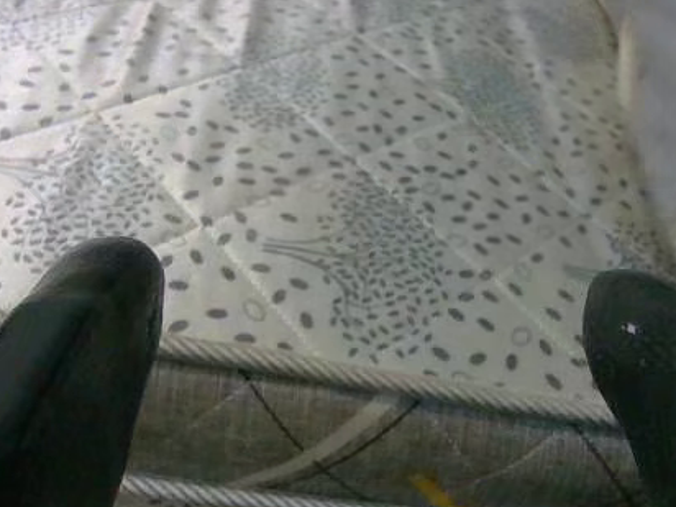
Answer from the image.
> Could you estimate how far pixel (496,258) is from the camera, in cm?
33.8 centimetres
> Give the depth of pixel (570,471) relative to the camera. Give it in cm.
29.1 centimetres
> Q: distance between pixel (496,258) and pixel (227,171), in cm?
14.4 centimetres
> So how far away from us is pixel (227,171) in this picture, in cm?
34.5 centimetres
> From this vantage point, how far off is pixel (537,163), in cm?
40.3 centimetres
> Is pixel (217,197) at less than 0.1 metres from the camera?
no
